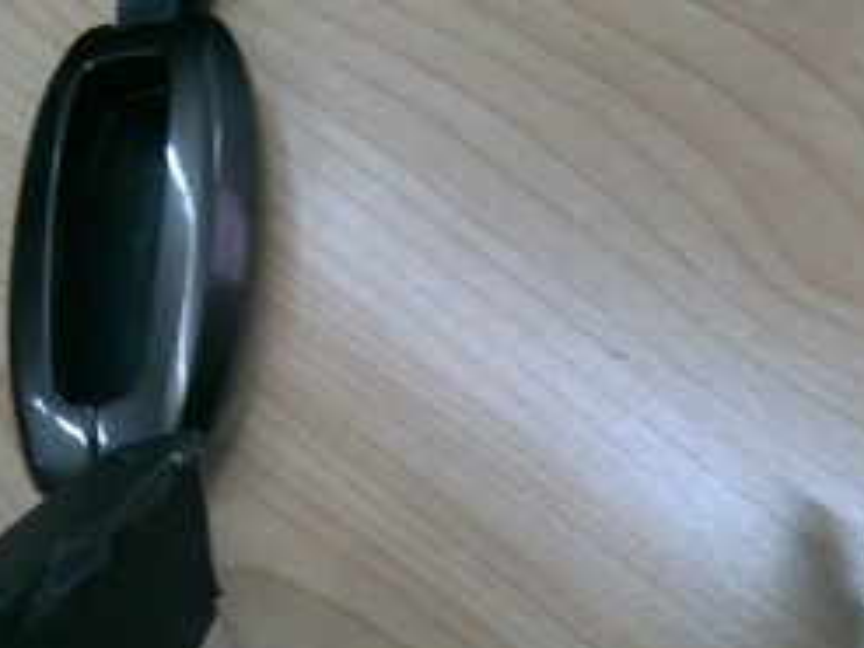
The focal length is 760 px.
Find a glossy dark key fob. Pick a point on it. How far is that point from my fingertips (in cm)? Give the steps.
Where the fingertips would meet: pixel (534, 464), depth: about 11.2 cm
Glossy dark key fob: pixel (138, 204), depth: about 12.6 cm
Ahead = object depth - fingertip depth = 12.6 - 11.2 = 1.4 cm
Right of the fingertips: about -6.5 cm
Down from the fingertips: about -4.2 cm
Total distance = sqrt(ahead^2 + right^2 + down^2) = sqrt(1.4^2 + (-6.5)^2 + (-4.2)^2) = 7.9 cm
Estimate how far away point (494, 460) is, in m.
0.121
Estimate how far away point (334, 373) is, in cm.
12.8
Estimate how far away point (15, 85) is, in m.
0.156
